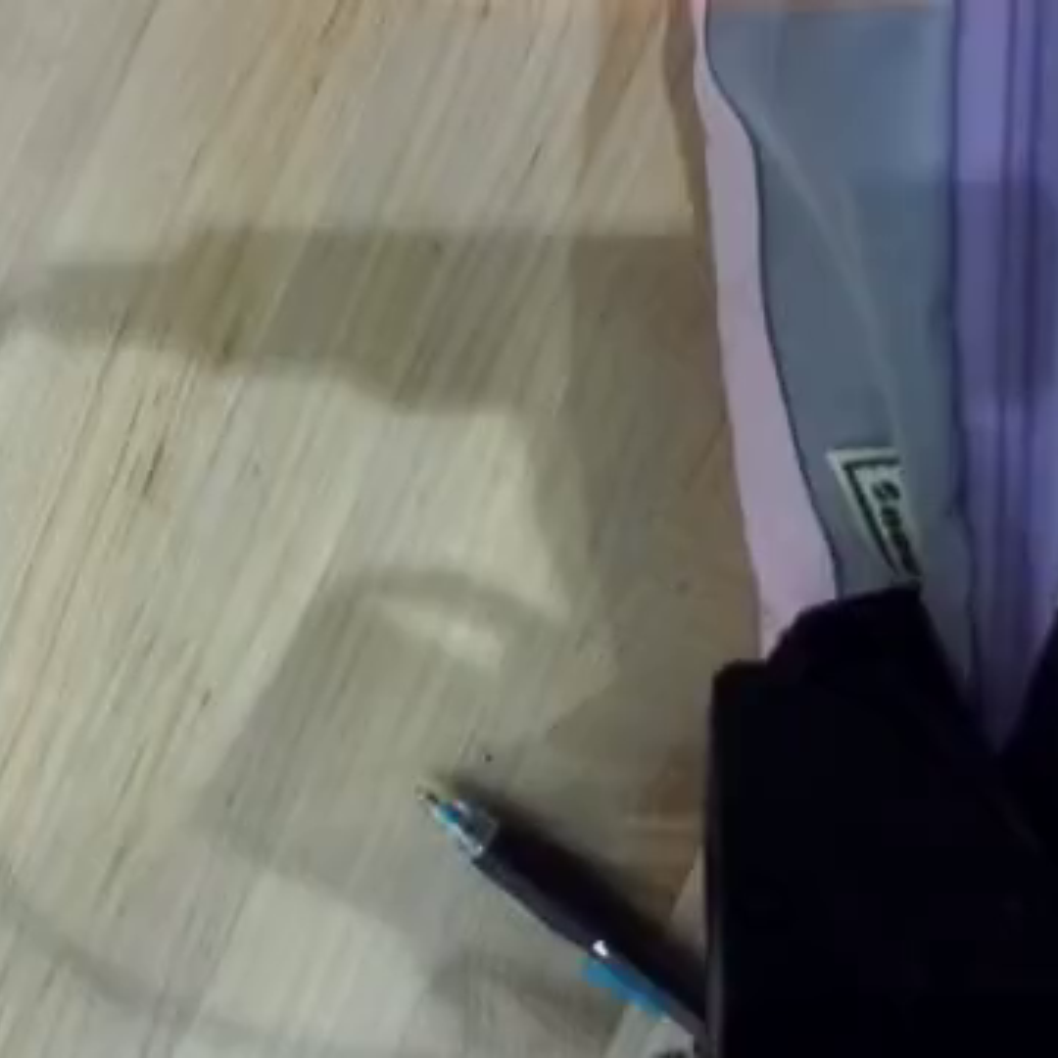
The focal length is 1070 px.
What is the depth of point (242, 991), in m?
0.241
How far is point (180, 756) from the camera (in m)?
0.234
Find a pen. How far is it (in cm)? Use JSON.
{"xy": [539, 877], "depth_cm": 24.6}
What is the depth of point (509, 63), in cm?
23.2
